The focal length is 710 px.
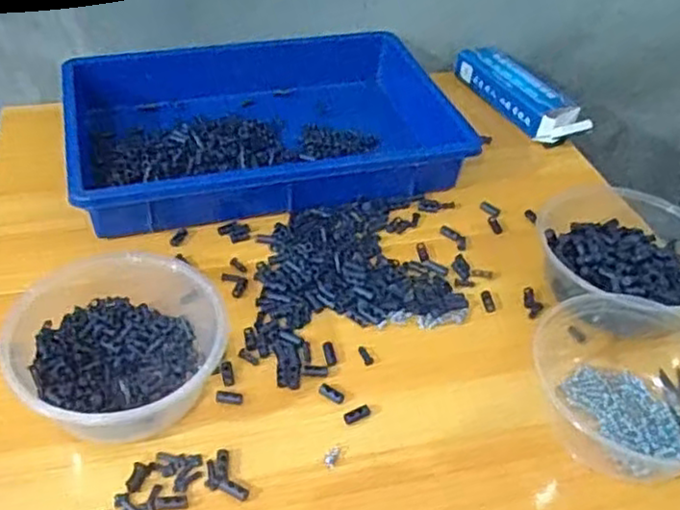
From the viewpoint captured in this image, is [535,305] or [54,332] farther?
[535,305]

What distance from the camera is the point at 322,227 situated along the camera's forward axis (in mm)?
632

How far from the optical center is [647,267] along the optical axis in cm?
57.5

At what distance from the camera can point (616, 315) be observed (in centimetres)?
51.8

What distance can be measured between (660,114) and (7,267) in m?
0.889

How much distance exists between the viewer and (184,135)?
2.366 feet

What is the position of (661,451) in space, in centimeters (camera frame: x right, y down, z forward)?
(21.2, 13.0, 47.8)

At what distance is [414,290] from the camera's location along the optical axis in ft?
1.904

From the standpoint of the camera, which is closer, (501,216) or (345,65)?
(501,216)

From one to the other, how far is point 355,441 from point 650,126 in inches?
30.58

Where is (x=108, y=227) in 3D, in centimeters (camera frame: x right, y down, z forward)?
(-20.1, -2.4, 60.3)

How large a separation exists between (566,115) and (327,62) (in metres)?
0.274

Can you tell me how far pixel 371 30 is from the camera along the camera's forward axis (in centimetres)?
83.0

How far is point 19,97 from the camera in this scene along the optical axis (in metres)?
0.763

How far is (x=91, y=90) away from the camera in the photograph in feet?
2.413

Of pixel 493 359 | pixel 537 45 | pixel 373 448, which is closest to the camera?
pixel 373 448

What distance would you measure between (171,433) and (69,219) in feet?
0.885

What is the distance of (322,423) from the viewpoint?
1.580 feet

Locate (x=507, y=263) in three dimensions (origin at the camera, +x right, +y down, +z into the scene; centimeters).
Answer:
(14.5, 0.7, 61.9)

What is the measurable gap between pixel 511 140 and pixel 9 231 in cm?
51.7

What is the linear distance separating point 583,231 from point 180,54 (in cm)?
47.8

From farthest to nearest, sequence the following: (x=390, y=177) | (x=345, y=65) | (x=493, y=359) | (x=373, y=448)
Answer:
(x=345, y=65) > (x=390, y=177) > (x=493, y=359) > (x=373, y=448)
